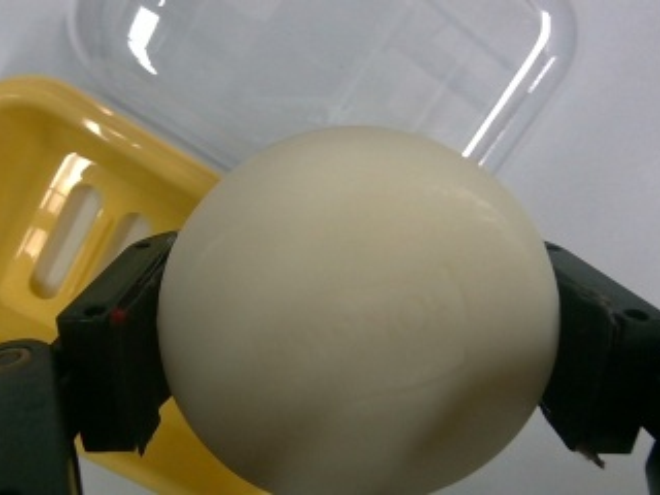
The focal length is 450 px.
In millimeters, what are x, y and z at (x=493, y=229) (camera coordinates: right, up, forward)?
(25, 3, 70)

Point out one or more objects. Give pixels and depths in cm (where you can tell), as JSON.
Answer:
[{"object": "yellow plastic soap dish", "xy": [17, 256], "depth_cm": 13.6}, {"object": "clear shiny lid", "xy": [326, 62]}]

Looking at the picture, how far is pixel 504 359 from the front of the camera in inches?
2.86

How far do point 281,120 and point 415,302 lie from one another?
0.096m

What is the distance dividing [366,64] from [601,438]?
0.118m

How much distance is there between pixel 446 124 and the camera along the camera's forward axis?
0.151m

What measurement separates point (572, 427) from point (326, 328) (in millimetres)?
45

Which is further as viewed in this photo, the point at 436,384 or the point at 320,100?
the point at 320,100

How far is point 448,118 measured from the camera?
15.1 centimetres

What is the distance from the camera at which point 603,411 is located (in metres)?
0.073

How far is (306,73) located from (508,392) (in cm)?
11.1

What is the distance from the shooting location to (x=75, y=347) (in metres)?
0.065

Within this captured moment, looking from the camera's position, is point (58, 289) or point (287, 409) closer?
point (287, 409)

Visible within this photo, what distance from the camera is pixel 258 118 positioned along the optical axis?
145mm

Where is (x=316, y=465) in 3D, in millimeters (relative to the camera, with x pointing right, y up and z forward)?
(-2, -36, 74)

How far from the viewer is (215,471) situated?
154mm

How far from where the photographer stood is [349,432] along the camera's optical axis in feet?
0.236
